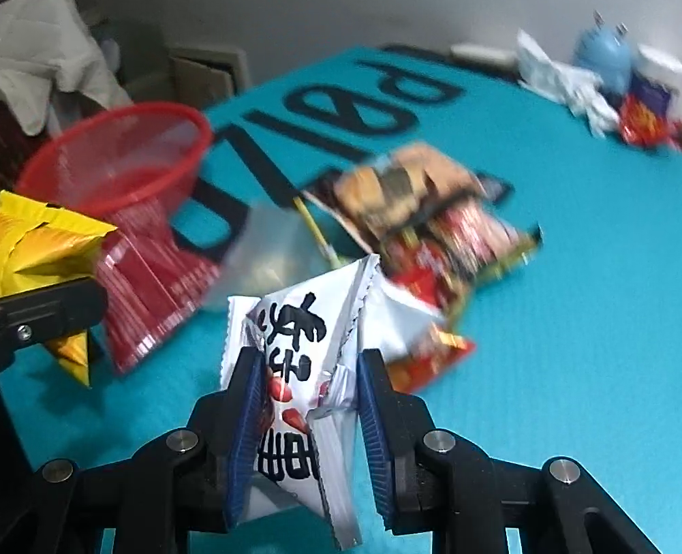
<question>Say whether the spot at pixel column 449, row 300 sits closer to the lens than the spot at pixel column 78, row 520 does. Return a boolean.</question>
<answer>False</answer>
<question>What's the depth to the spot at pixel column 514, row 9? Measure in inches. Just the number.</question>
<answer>19</answer>
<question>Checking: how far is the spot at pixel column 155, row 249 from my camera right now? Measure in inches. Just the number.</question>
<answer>9</answer>
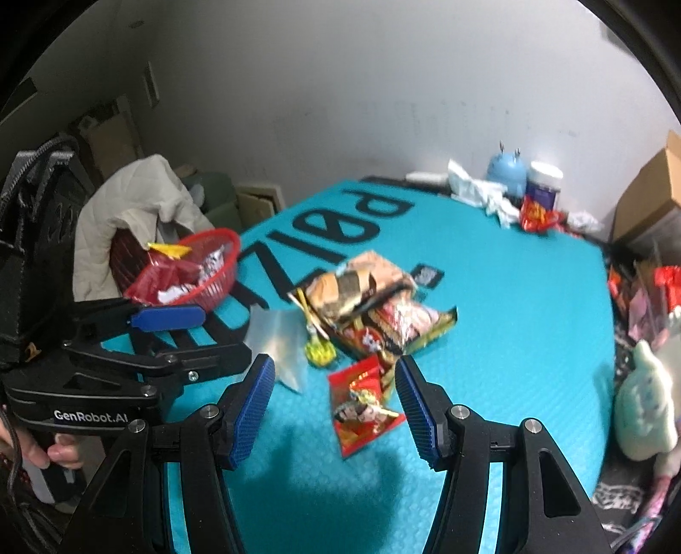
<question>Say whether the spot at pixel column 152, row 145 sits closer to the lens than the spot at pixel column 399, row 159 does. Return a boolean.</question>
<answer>False</answer>
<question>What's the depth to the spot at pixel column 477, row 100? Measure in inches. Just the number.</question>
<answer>14</answer>
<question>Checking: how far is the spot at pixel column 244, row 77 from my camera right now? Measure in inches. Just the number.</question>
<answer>27</answer>
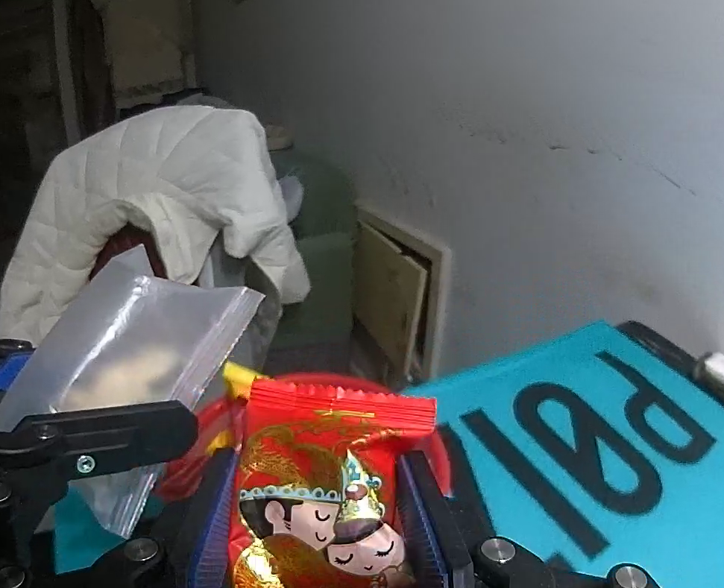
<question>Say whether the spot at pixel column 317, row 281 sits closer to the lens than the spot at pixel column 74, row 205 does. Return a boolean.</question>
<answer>False</answer>
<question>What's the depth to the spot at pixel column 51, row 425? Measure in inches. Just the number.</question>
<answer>4</answer>
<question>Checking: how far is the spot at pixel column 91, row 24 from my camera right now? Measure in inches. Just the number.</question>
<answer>90</answer>
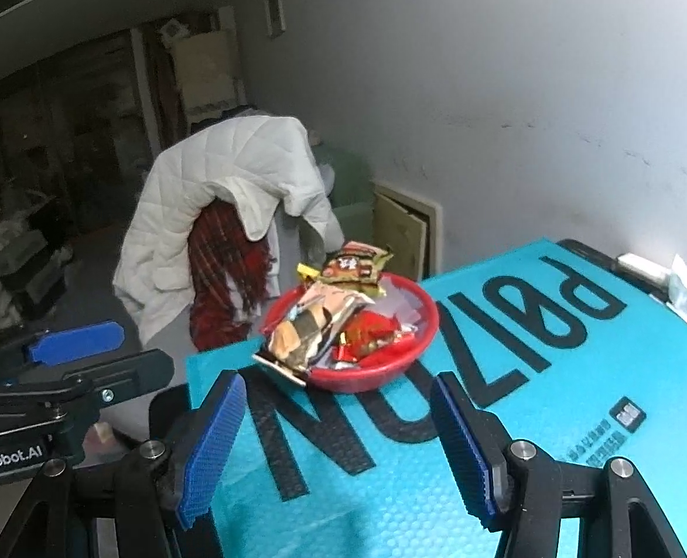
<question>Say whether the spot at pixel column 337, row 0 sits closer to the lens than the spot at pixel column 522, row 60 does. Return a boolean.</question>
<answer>False</answer>
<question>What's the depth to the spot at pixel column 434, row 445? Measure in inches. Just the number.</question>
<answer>11</answer>
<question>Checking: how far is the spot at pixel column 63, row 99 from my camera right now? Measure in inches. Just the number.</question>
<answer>93</answer>
